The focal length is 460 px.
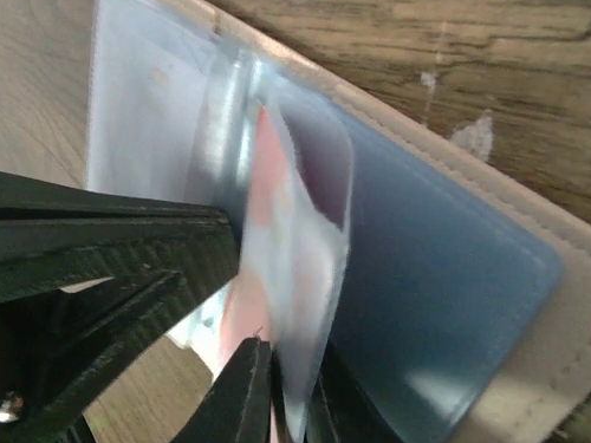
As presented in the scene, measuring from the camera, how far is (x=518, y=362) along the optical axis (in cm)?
7.3

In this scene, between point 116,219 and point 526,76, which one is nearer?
point 526,76

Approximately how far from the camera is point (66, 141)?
23.9 cm

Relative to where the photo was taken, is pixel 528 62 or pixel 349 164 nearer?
pixel 528 62

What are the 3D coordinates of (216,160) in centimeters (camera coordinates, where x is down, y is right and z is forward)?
(-1.6, -2.0, 11.7)

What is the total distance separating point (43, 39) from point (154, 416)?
0.204 m

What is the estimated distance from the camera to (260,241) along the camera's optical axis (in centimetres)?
10.6

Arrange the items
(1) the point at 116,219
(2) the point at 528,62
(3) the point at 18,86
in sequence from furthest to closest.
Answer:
(3) the point at 18,86 → (1) the point at 116,219 → (2) the point at 528,62

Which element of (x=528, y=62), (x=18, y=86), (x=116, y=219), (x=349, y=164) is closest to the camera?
(x=528, y=62)

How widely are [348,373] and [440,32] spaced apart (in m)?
0.057

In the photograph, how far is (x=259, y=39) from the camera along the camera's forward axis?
10.2cm

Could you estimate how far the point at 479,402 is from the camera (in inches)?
3.11

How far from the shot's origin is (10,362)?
4.29 inches

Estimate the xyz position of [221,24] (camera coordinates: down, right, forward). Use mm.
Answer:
(-50, -19, 113)

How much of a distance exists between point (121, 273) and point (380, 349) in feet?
0.190

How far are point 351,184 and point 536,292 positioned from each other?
0.035 m

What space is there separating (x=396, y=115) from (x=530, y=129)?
2.2 centimetres

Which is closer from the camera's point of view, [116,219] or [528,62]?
[528,62]

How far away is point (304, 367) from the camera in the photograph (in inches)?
3.18

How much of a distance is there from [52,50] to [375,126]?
21.7cm

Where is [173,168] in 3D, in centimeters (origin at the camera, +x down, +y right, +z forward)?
(-1.5, -3.5, 13.0)

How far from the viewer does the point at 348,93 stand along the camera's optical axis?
0.284ft

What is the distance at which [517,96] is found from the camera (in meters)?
0.065
